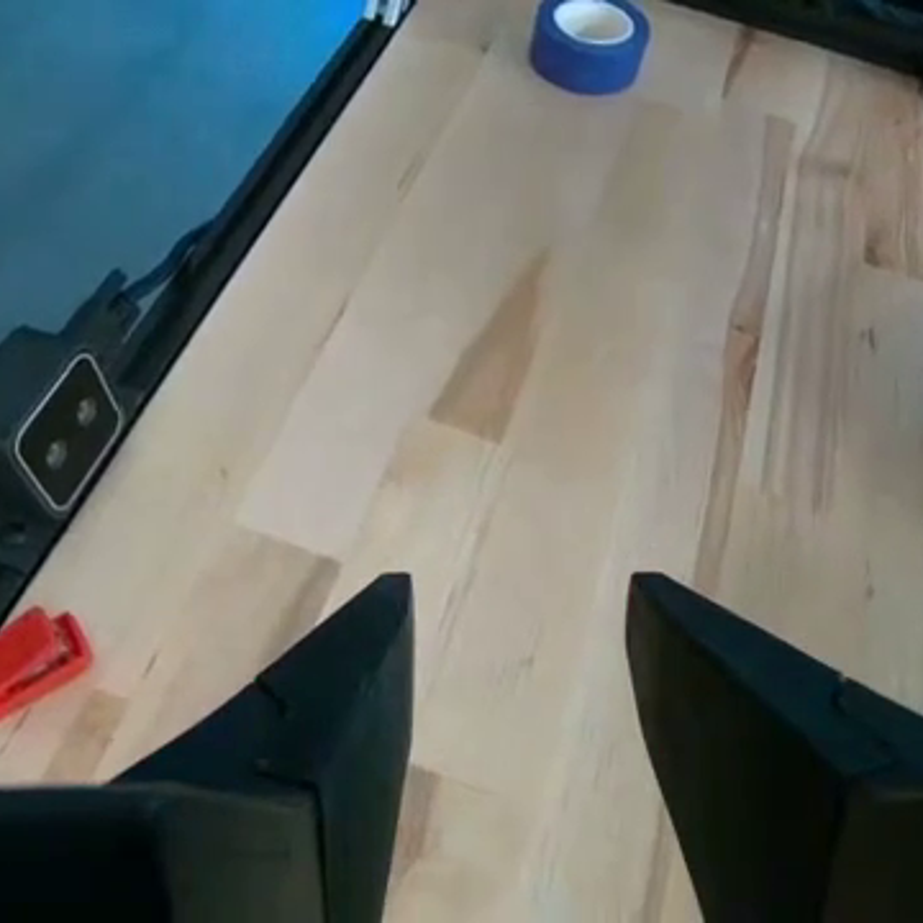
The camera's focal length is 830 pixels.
If the gripper must move toward the red stapler, should it shift right or left in this view? left
If someone slid the red stapler farther out on the gripper's same side, would it move right or left as seen by the camera? left
